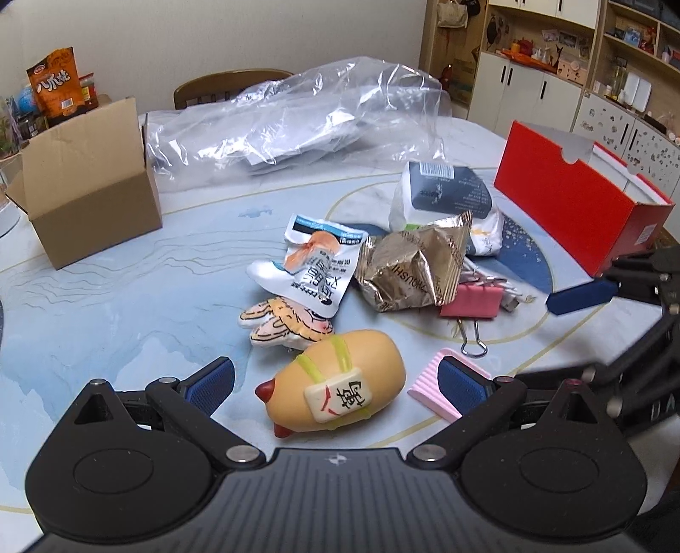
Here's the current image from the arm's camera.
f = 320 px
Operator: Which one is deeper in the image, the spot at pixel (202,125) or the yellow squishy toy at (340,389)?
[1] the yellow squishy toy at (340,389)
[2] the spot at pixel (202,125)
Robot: [2]
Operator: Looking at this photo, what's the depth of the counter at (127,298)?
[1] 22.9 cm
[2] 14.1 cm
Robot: [1]
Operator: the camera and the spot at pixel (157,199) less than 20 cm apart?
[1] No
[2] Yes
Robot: [1]
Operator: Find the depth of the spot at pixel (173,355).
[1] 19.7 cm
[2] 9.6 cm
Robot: [1]
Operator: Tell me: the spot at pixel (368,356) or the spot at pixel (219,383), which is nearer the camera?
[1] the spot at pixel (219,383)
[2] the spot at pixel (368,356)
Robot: [1]
